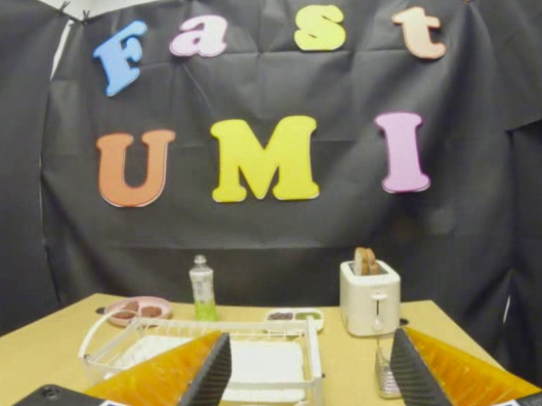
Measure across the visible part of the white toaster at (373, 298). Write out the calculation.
Real span ≈ 14.0 cm
Endpoints: (340, 298), (400, 298)
Span in pixels = 400 - 340 = 60 px
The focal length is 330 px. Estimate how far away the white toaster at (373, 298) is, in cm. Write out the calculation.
Distance from the camera = focal length * real span / span in pixels = 330 * 14.0 / 60 = 77.0 cm
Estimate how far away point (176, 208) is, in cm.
104.5
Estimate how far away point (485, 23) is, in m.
1.02
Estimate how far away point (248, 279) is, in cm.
105.5
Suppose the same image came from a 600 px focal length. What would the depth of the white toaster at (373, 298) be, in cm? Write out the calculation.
Distance from the camera = focal length * real span / span in pixels = 600 * 14.0 / 60 = 140.0 cm
